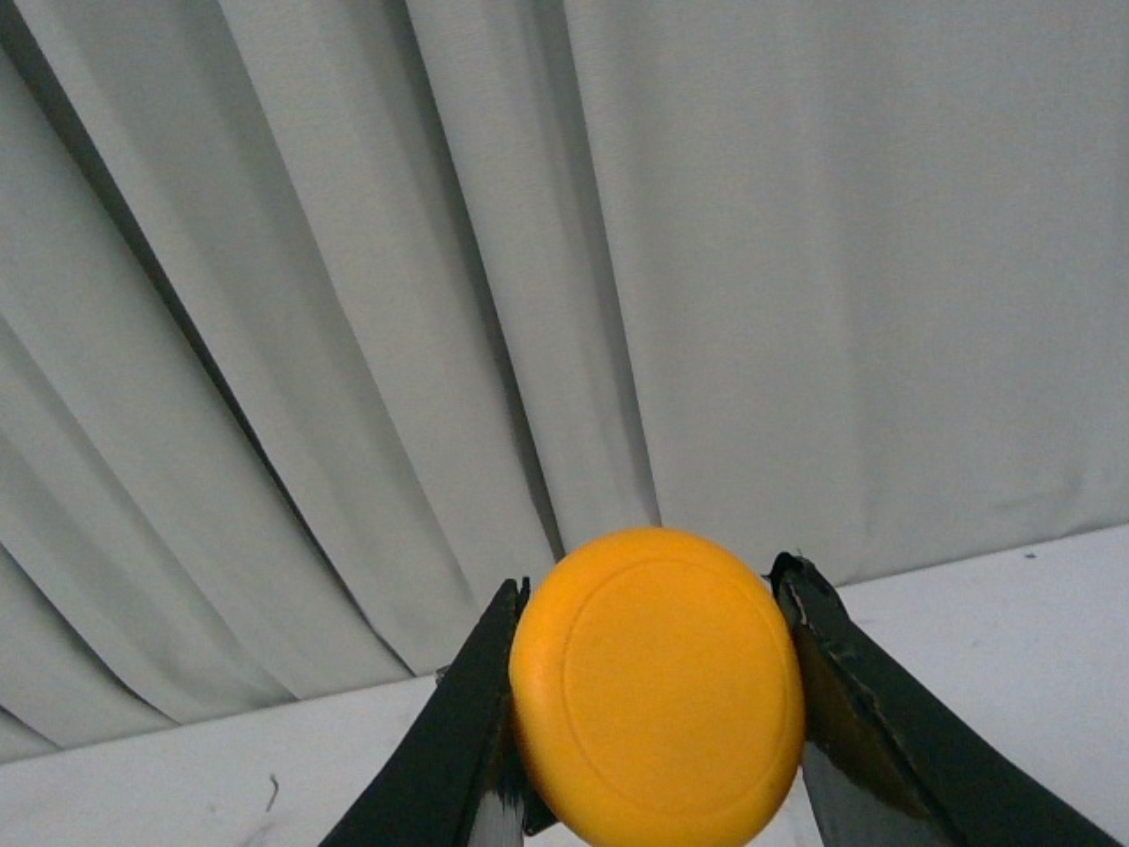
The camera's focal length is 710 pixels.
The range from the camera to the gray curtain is 0.415 m.
